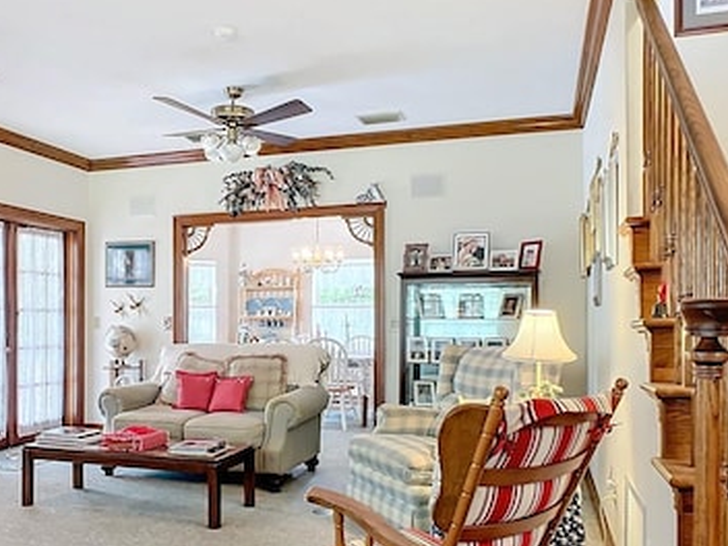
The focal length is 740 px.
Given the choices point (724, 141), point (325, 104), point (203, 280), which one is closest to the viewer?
point (724, 141)

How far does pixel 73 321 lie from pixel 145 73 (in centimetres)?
322

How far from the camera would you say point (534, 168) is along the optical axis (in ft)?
21.4

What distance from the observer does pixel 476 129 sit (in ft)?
21.5

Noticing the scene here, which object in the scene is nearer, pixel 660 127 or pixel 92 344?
pixel 660 127

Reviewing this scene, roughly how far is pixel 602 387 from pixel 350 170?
125 inches

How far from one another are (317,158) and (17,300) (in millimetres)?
3027

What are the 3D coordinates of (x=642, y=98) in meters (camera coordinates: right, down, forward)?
(0.99, -0.62, 2.91)

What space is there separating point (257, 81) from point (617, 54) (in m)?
2.36

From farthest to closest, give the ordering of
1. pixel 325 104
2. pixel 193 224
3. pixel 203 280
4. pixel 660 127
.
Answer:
pixel 203 280 → pixel 193 224 → pixel 325 104 → pixel 660 127

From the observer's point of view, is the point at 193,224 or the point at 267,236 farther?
the point at 267,236

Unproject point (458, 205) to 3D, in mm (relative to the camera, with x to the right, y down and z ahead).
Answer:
(776, -565, 6621)

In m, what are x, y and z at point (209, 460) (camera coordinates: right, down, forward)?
(-0.86, 1.05, 4.01)

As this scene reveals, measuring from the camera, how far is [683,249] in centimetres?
209

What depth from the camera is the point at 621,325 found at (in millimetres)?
3472

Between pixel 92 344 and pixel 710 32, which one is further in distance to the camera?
pixel 92 344

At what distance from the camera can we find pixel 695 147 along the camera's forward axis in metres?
1.84

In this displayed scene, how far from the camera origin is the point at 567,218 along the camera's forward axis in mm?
6453

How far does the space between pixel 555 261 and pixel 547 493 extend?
4.48m

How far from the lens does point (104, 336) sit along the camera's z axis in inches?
286

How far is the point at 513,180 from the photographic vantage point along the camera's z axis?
6.53 metres

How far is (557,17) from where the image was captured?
14.1 feet

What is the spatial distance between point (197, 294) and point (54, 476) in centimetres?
510
